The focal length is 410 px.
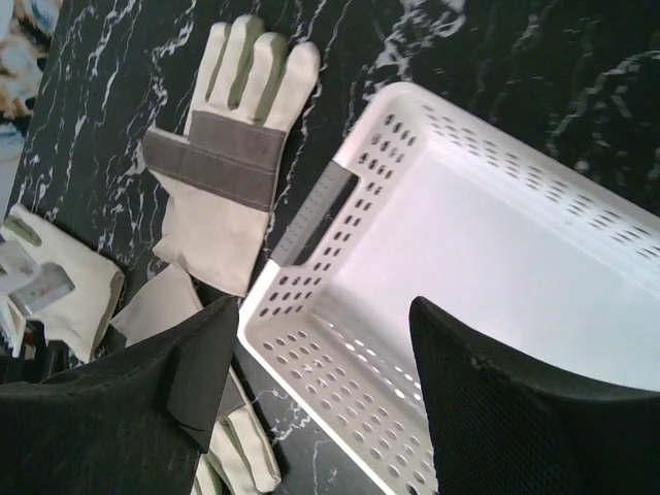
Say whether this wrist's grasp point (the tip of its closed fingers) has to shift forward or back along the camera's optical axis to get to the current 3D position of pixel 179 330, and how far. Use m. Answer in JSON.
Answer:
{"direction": "back", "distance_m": 0.045}

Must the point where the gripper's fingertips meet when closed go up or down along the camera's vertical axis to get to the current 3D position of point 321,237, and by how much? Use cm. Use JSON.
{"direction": "up", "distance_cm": 3.0}

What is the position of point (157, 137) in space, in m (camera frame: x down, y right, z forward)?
(-0.124, -0.188, 0.436)

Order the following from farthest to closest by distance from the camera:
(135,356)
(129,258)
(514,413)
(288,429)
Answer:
(129,258), (288,429), (135,356), (514,413)

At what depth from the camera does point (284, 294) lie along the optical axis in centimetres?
30.8

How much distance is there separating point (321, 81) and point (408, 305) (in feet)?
0.70

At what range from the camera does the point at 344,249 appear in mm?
333

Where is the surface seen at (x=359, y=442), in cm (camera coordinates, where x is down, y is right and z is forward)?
(12.4, 1.9, 26.1)

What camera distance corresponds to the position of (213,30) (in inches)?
16.06

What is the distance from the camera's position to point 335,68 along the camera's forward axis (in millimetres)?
360

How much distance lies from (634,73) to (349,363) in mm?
290

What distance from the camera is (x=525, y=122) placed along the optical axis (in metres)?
0.29

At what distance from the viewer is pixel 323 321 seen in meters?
0.35

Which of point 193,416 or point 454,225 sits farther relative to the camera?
point 454,225

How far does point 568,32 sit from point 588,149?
8.5 cm

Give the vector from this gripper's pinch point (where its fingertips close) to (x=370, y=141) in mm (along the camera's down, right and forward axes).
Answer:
(-91, 28, 114)

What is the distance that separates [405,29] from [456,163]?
0.409ft

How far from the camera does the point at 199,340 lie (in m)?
0.10

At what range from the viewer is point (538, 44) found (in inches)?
11.41

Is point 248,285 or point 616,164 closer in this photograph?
point 616,164

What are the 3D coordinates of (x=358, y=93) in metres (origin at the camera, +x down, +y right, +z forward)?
(-0.137, 0.024, 0.349)

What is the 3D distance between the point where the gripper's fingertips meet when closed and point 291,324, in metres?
0.20

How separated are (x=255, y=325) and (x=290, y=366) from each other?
4.0 cm

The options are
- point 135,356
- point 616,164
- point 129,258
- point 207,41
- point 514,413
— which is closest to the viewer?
point 514,413

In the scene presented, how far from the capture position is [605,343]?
10.42 inches

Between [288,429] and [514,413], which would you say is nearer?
[514,413]

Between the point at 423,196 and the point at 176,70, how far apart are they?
31.5 centimetres
